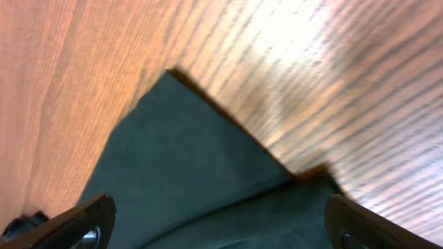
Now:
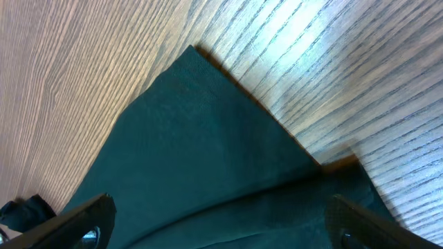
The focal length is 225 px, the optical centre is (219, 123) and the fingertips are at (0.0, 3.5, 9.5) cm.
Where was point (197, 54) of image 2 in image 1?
[174, 79]
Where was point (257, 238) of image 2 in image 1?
[241, 245]
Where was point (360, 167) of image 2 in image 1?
[328, 175]
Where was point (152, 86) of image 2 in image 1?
[136, 108]
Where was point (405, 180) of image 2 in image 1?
[370, 185]
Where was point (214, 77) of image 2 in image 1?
[191, 98]
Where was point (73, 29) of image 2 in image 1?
[65, 57]
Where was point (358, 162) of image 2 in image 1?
[326, 171]
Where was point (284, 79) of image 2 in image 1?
[254, 96]
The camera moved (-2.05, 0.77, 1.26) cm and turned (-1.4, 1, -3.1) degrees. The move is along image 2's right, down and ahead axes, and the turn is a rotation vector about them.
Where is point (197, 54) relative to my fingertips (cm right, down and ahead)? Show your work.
In image 1: (174, 79)
Lens distortion: small
With the camera's turn undone = (174, 79) rotated by (1.4, -1, 3.1) degrees = (172, 71)
Shift in x = 172 - 197 = -25 px
Pixels from centre = 172 - 219 = -47 px
Depth = (focal length × move right - pixels from centre × move ahead) / shift = (225 × (-2.05) - (-47) × 1.26) / (-25) = (-461.25 - (-59.22)) / (-25) = -402.03 / (-25) = 16.1 cm
Right of the camera = (x - centre x) × depth / focal length = (197 - 219) × 16.1 / 225 = -1.6 cm
Down from the camera = (y - centre y) × depth / focal length = (54 - 123) × 16.1 / 225 = -4.9 cm
Offset = (right, down, depth) - fingertips = (-1.6, -4.9, 16.1) - (0.0, 3.5, 9.5) = (-1.6, -8.4, 6.6) cm
Between the fingers? no
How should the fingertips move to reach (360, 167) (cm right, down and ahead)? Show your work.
In image 1: (328, 175)
Lens distortion: small
With the camera's turn undone = (328, 175) rotated by (1.4, -1, 3.1) degrees = (320, 174)
Shift in x = 320 - 360 = -40 px
Pixels from centre = 320 - 219 = 101 px
Depth = (focal length × move right - pixels from centre × move ahead) / shift = (225 × (-2.05) - 101 × 1.26) / (-40) = (-461.25 - 127.26) / (-40) = -588.51 / (-40) = 14.7 cm
Right of the camera = (x - centre x) × depth / focal length = (360 - 219) × 14.7 / 225 = 9.2 cm
Down from the camera = (y - centre y) × depth / focal length = (167 - 123) × 14.7 / 225 = 2.9 cm
Offset = (right, down, depth) - fingertips = (9.2, 2.9, 14.7) - (0.0, 3.5, 9.5) = (9.2, -0.6, 5.2) cm
Between the fingers? no
